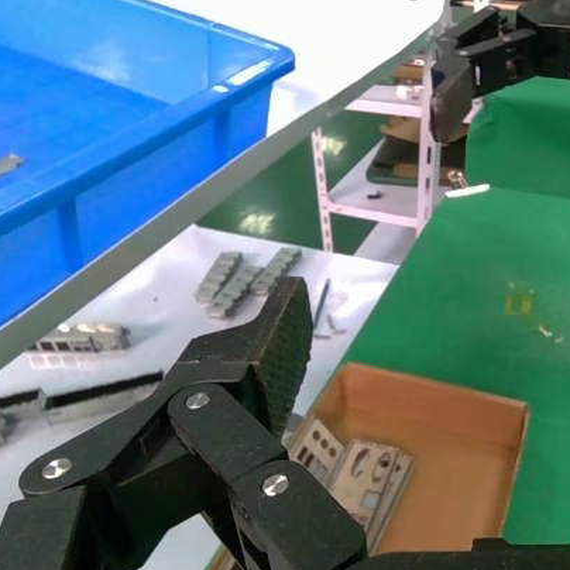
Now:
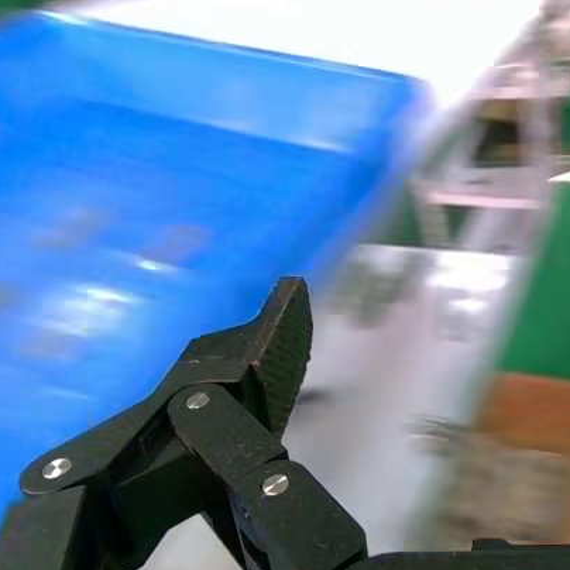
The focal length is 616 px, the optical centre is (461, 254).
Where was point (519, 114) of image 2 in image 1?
[421, 137]
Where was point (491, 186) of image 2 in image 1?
[383, 201]
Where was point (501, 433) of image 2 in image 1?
[341, 423]
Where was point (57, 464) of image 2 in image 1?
on the gripper
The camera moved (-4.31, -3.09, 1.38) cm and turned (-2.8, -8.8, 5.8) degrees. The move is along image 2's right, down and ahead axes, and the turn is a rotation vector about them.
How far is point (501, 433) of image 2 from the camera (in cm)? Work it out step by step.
In image 1: (341, 423)
Lens distortion: small
Without the rotation = (341, 423) rotated by (2.8, 8.8, -5.8) degrees = (453, 395)
Shift in x = 453 - 501 = -48 px
Pixels from centre = 453 - 461 = -8 px
Depth = (focal length × move right - pixels from centre × move ahead) / shift = (616 × (-4.31) - (-8) × 1.38) / (-48) = (-2654.96 - (-11.04)) / (-48) = -2643.92 / (-48) = 55.1 cm
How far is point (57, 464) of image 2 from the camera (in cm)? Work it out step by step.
In image 1: it moves with the camera, so can't triangulate
Depth by eye ≈ 9.4 cm
